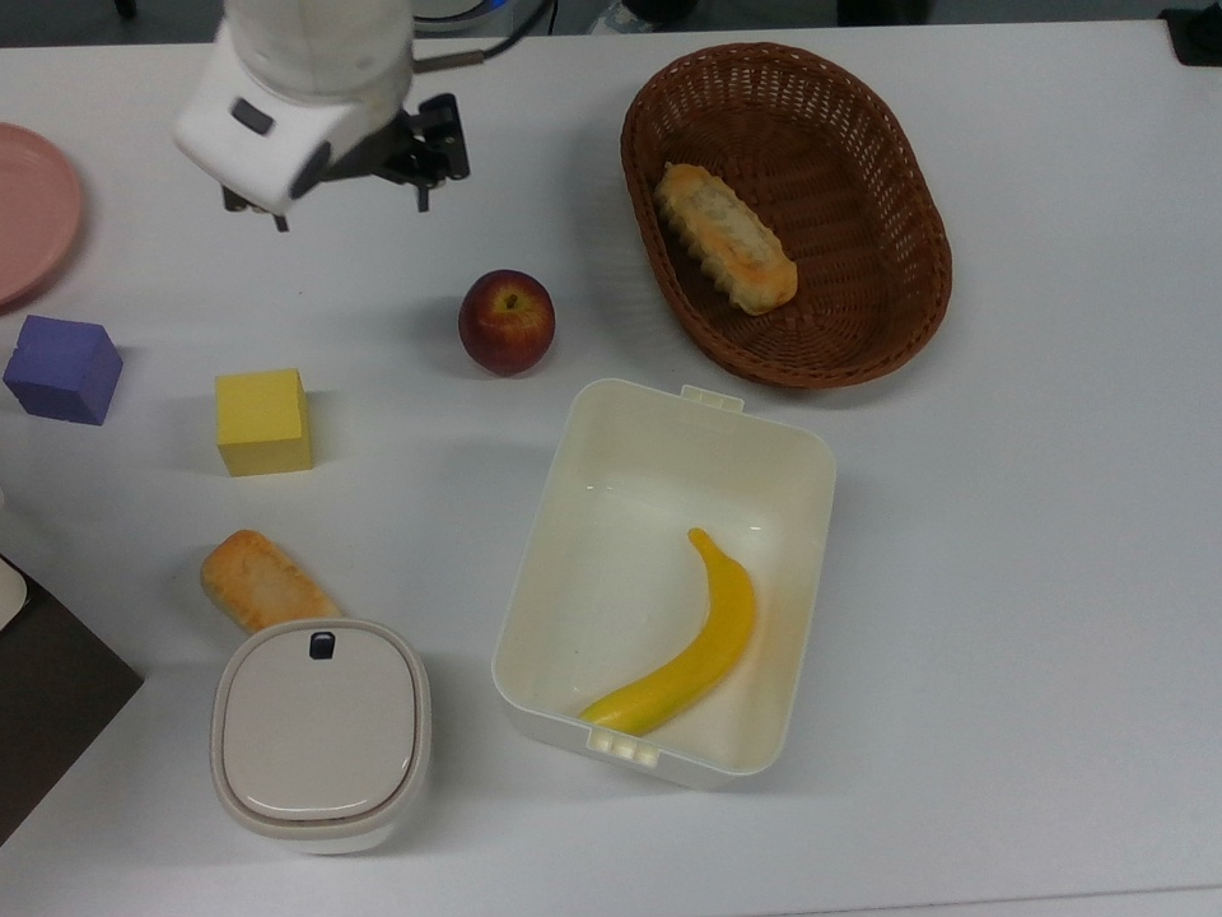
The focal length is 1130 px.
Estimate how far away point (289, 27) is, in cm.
48.2
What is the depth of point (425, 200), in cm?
74.2
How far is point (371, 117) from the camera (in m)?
0.568
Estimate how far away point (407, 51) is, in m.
0.555
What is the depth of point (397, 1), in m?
0.514
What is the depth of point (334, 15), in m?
0.477
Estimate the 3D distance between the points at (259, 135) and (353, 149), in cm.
7.2
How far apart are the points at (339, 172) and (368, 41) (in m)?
0.121
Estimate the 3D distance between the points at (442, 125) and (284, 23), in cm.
18.9
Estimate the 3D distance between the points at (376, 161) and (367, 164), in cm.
0.6
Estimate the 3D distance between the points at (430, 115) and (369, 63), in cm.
13.8
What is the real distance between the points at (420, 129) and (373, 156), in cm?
5.2
